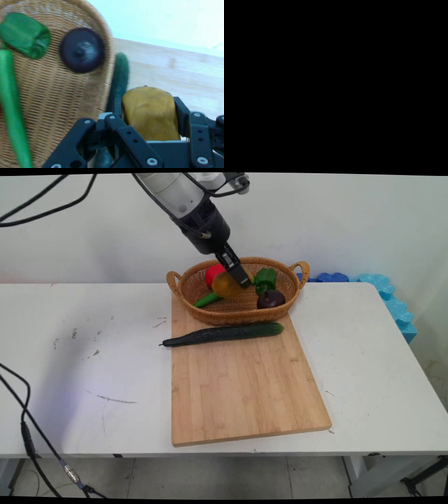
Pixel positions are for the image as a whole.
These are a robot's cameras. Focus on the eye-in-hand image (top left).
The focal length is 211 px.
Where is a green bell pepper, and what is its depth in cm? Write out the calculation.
Location: (24, 35)
Endpoints: (15, 49), (35, 20)
Apparent span = sqrt((35 - 15)^2 + (49 - 20)^2) = 35 px
Actual span: about 6.1 cm
Depth = focal length * actual span / apparent span = 211 * 6.1 / 35 = 36.8 cm
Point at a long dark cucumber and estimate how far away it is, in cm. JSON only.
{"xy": [120, 78], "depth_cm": 38.9}
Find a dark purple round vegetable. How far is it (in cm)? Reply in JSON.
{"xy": [82, 49], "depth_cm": 35.6}
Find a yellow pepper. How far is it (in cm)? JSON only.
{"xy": [151, 112], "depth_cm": 16.3}
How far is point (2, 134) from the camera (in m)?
0.386
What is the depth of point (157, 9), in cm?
47.1
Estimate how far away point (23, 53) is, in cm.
38.4
